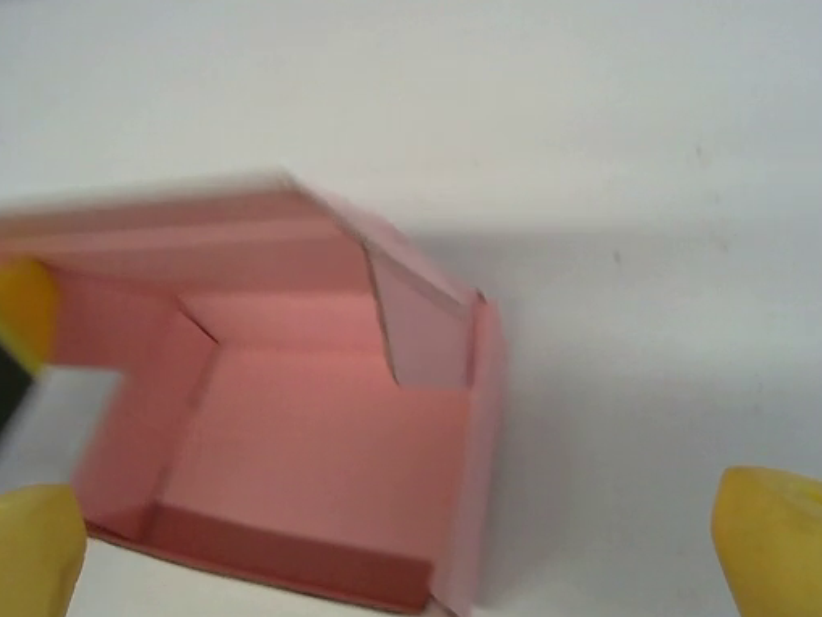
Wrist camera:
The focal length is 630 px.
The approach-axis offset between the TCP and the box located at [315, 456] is 13.4 cm.
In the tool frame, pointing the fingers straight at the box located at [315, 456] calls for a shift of 3.0 cm to the left and 11.7 cm down.
